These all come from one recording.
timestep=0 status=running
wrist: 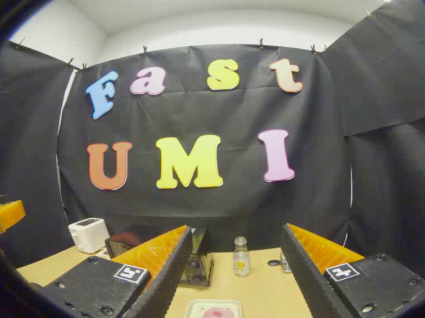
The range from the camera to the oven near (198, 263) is 46 centimeters.
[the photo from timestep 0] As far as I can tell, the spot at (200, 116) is 97 centimeters from the camera.
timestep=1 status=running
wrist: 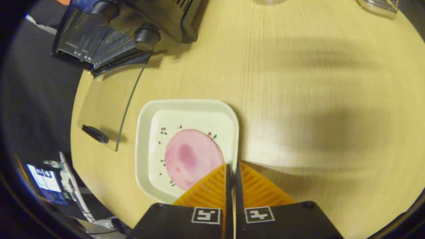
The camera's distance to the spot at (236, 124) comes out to 14 centimeters.
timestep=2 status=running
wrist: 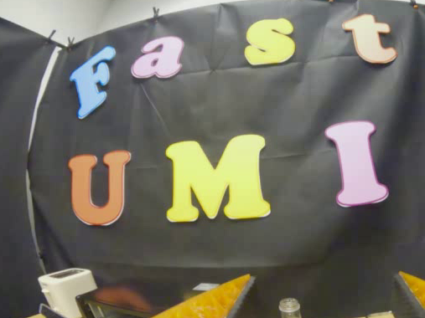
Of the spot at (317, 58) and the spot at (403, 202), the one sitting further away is the spot at (317, 58).
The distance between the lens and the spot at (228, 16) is 105 centimeters.
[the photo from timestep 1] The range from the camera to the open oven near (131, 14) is 11 centimeters.
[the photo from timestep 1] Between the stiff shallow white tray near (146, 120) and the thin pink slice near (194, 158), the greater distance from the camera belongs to the stiff shallow white tray.
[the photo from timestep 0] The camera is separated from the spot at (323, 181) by 87 centimeters.
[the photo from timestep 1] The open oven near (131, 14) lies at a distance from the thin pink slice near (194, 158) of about 20 centimeters.
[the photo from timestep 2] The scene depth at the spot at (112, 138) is 105 centimeters.
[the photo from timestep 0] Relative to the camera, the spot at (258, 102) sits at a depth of 94 centimeters.
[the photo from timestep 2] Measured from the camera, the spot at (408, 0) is 84 centimeters away.
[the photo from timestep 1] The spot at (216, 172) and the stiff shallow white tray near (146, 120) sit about 13 centimeters from each other.
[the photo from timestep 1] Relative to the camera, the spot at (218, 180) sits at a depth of 12 centimeters.
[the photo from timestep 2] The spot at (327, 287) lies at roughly 70 centimeters from the camera.
